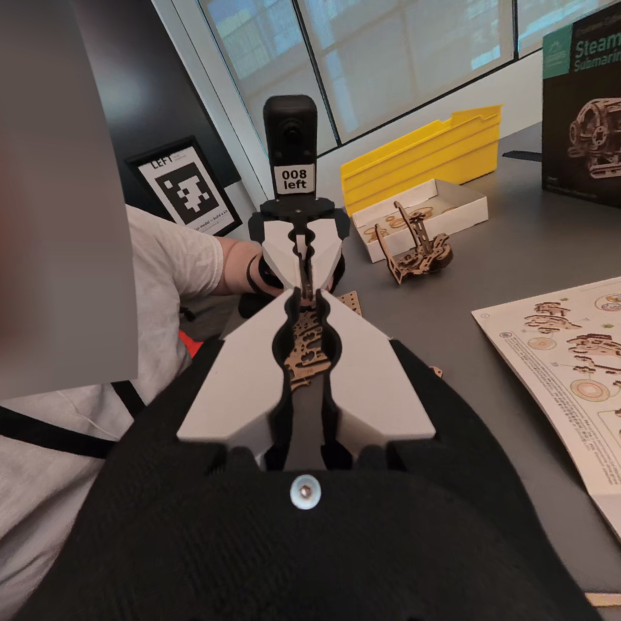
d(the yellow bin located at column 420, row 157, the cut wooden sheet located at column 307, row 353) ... 42.8 cm
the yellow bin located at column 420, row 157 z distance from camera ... 47.8 cm
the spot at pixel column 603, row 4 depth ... 194.6 cm
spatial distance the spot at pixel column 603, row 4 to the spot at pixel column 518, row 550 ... 369.6 cm
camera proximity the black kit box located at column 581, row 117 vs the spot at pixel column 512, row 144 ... the black kit box located at column 581, row 117
